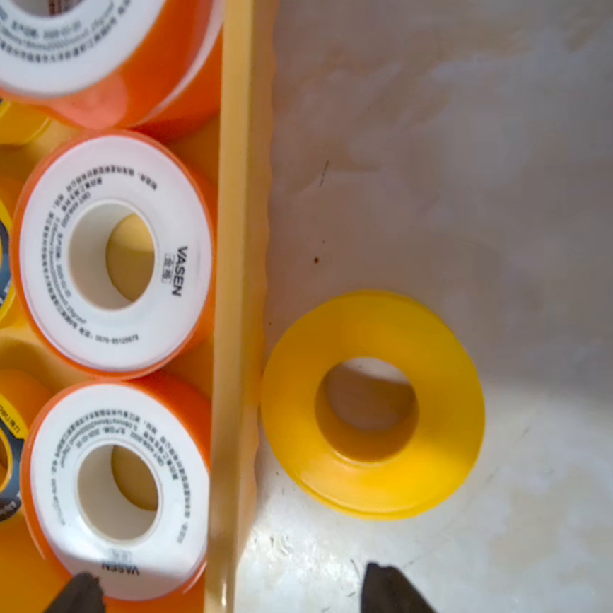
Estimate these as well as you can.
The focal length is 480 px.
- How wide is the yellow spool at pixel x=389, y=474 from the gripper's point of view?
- roughly 0.057 m
